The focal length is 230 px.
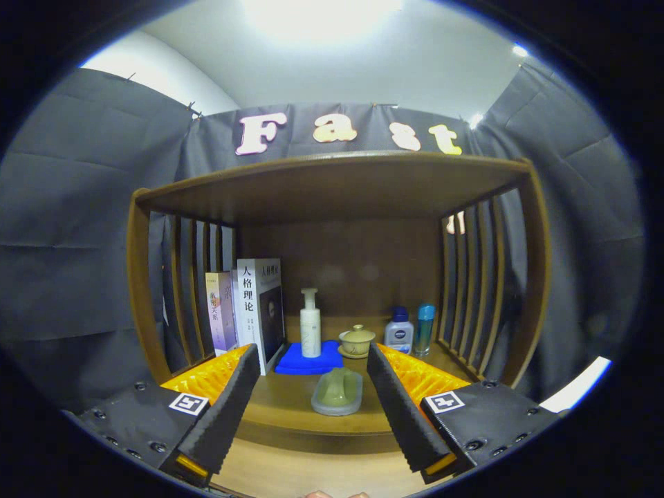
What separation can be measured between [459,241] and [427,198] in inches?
5.84

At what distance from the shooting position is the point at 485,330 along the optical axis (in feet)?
1.022

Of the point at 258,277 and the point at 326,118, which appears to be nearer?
the point at 258,277

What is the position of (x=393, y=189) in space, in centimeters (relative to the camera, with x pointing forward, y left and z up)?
(31.5, -9.1, 10.1)

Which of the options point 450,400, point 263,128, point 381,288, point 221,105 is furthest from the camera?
point 221,105

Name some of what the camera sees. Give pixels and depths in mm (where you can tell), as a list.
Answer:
- slim blue bottle (425,328): 439 mm
- wooden countertop (283,404): 271 mm
- pale green soap dish (337,393): 263 mm
- grey cloth wall (70,229)
- white pump bottle (309,325): 443 mm
- folded blue cloth (309,362): 398 mm

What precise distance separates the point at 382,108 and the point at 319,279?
1.300m

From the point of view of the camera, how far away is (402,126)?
1124mm

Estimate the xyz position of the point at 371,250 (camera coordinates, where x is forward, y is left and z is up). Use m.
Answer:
(0.555, -0.097, -0.004)

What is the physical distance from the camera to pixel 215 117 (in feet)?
3.301

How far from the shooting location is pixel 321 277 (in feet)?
1.829

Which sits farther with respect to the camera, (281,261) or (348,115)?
(348,115)

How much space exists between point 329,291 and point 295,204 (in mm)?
275

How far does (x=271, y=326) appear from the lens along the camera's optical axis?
42.6 centimetres

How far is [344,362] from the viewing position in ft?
1.422

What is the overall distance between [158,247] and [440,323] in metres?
1.034

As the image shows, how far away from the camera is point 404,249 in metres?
0.548

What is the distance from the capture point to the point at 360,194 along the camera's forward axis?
1.112ft
